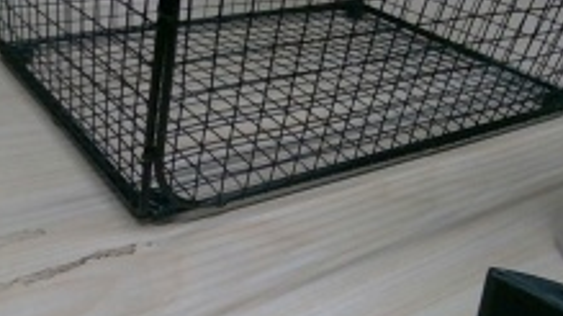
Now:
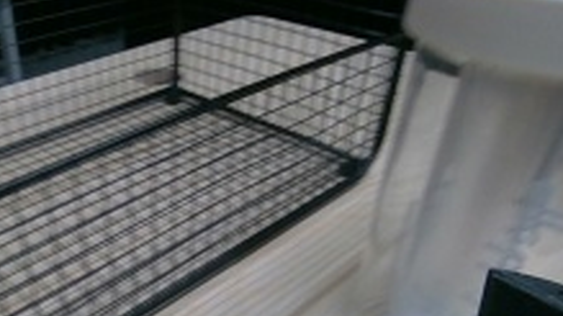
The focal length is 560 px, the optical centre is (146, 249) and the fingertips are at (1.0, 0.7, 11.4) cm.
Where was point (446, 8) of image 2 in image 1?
out of view
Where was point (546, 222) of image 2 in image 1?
out of view
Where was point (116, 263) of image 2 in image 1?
[307, 125]
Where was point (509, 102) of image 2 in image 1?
out of view
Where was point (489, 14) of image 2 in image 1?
out of view
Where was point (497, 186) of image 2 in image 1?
out of view
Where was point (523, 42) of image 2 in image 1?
out of view
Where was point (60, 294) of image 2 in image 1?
[252, 137]
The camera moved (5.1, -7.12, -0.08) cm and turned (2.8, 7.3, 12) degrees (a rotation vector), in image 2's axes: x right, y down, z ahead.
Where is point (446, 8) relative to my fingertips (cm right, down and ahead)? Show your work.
In image 1: out of view, so can't triangulate
Depth ≈ 16.0 cm
Right of the camera = (x − centre x) × depth / focal length = (446 − 146) × 16.0 / 560 = 8.6 cm
Down from the camera = (y − centre y) × depth / focal length = (8 − 249) × 16.0 / 560 = -6.9 cm
Offset = (right, down, depth) − fingertips = (8.6, -6.9, 16.0) − (1.0, 0.7, 11.4) = (7.6, -7.6, 4.6) cm
Between the fingers? no
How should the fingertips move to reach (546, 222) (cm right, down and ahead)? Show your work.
In image 1: out of view, so can't triangulate
Depth ≈ 17.5 cm
Right of the camera = (x − centre x) × depth / focal length = (546 − 146) × 17.5 / 560 = 12.5 cm
Down from the camera = (y − centre y) × depth / focal length = (222 − 249) × 17.5 / 560 = -0.8 cm
Offset = (right, down, depth) − fingertips = (12.5, -0.8, 17.5) − (1.0, 0.7, 11.4) = (11.5, -1.5, 6.1) cm
Between the fingers? no
